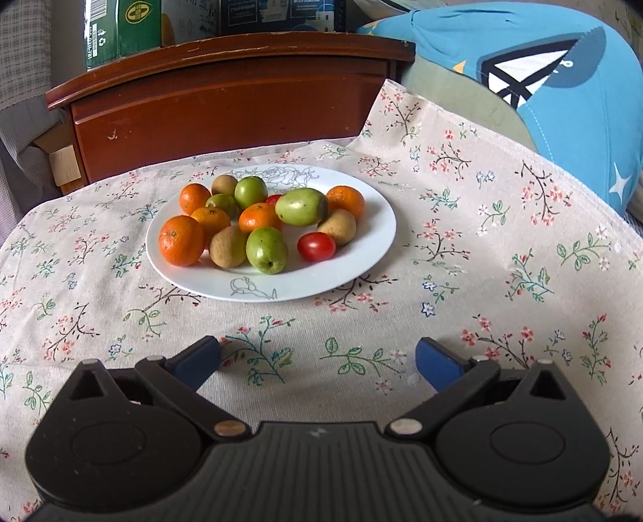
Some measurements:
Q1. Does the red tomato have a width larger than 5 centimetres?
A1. no

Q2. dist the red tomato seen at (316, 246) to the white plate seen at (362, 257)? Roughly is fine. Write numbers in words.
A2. three centimetres

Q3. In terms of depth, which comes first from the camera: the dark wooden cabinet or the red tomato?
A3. the red tomato

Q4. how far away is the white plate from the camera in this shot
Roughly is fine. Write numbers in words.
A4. twenty centimetres

